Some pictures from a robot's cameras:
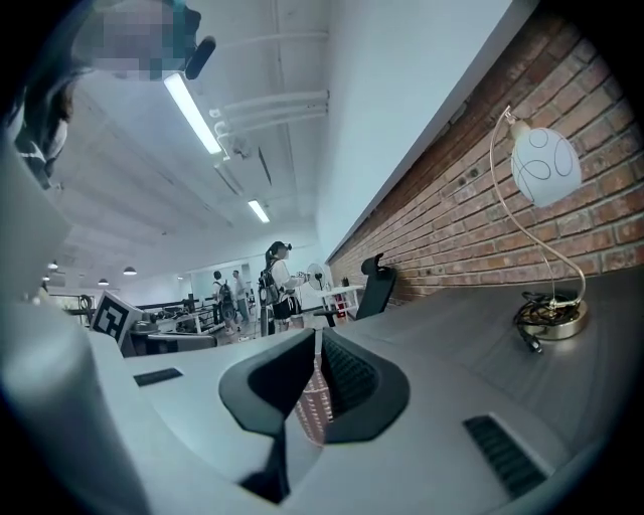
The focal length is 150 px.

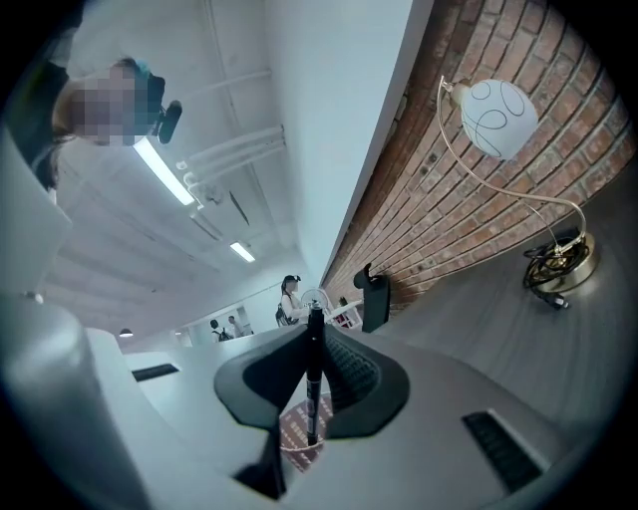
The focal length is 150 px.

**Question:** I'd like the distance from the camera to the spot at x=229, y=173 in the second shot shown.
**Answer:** approx. 6.7 feet

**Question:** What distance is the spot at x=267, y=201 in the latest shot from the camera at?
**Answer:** approx. 9.4 feet

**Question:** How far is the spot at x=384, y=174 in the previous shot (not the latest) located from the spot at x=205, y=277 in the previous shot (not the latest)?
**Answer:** approx. 19.7 feet

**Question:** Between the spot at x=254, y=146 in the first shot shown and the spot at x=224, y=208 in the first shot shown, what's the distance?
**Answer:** approx. 9.1 feet

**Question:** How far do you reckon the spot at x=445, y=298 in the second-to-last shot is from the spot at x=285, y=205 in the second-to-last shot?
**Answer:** approx. 14.1 feet

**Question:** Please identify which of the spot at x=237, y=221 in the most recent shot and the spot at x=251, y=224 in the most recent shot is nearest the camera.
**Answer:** the spot at x=237, y=221 in the most recent shot

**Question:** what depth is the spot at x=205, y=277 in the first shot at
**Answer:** approx. 15.1 feet

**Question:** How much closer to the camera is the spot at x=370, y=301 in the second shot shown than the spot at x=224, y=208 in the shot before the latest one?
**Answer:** 9.0 feet

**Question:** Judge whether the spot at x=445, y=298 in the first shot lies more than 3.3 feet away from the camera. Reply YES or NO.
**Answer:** NO

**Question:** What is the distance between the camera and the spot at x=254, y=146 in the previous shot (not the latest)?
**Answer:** approx. 6.2 feet

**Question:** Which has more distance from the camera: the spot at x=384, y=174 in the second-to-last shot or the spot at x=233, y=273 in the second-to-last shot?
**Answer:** the spot at x=233, y=273 in the second-to-last shot

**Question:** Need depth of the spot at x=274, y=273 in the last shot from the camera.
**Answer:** approx. 16.4 feet

